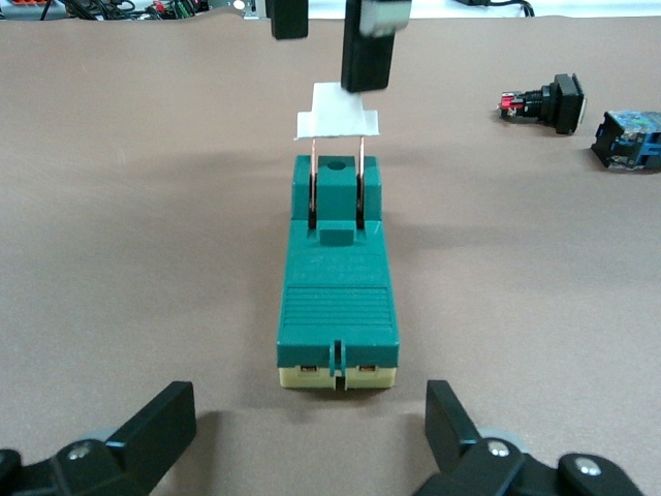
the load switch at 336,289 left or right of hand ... right
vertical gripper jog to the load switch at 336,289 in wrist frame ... up 48 mm
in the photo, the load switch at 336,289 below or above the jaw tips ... above
